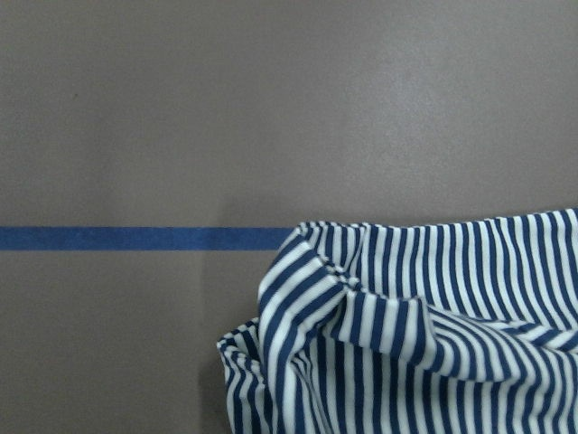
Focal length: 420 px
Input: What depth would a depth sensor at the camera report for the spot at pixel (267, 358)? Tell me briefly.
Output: The camera is 5.5 in from the spot at pixel (267, 358).
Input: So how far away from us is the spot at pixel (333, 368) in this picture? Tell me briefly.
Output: Roughly 6.3 in from the viewpoint.
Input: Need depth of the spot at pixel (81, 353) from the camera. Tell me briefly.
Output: The camera is 6.4 in from the spot at pixel (81, 353).
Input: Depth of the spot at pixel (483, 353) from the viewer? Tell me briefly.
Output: The spot at pixel (483, 353) sits about 6.0 in away.
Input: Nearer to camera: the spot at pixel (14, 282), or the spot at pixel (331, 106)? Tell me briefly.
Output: The spot at pixel (14, 282) sits closer.
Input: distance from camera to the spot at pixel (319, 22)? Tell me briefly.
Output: The depth is 8.2 in.
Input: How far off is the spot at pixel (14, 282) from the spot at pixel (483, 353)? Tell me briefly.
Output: Somewhere around 7.2 in.
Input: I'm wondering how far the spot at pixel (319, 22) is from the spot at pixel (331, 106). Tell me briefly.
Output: About 1.8 in, straight-line.
